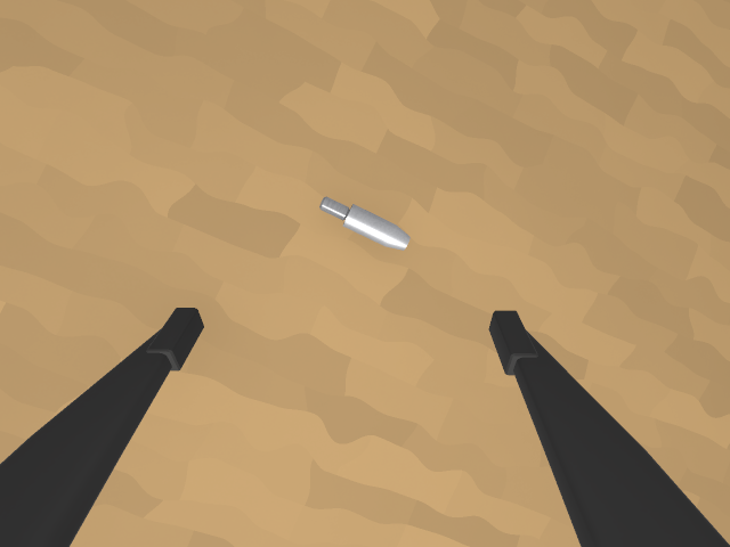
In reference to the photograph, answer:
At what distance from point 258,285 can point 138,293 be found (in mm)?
42

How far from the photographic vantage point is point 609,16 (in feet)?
0.53

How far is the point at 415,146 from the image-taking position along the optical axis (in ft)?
0.48

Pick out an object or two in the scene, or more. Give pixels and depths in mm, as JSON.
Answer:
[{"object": "plug", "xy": [367, 223], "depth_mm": 132}]

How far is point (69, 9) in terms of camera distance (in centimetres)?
12.6

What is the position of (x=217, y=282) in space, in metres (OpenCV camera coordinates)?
(-0.055, 0.003, 0.132)

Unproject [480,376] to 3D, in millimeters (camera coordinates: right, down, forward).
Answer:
(48, 43, 147)

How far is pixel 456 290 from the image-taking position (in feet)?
0.48

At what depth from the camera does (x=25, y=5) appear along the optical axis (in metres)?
0.12

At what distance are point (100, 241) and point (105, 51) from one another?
69 millimetres

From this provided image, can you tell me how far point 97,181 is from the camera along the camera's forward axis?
0.413ft

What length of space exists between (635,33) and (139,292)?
24.2 centimetres

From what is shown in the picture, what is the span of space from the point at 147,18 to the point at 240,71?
3.7cm

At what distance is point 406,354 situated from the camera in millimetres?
143

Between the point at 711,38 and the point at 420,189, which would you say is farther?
the point at 711,38

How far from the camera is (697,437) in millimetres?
164

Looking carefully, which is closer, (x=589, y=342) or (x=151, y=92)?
(x=151, y=92)
